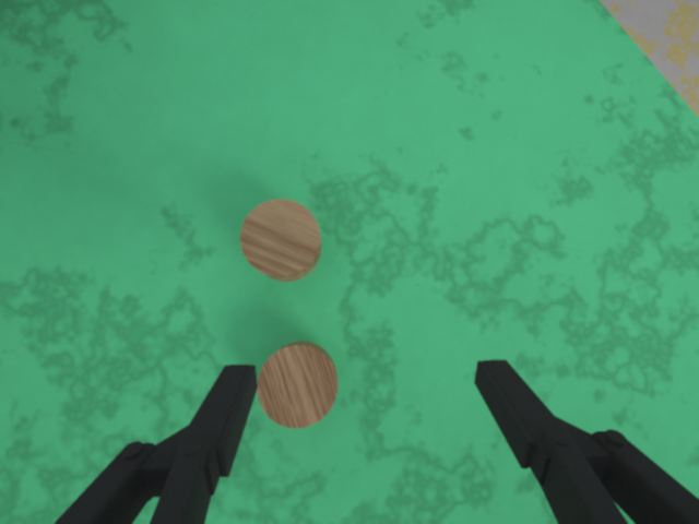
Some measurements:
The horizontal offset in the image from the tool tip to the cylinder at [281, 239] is four centimetres to the left.
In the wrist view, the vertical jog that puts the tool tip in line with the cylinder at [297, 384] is three centimetres down.
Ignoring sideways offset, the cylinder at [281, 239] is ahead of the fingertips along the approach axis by five centimetres.
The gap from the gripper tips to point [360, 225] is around nine centimetres.
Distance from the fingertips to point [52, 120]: twenty-three centimetres.
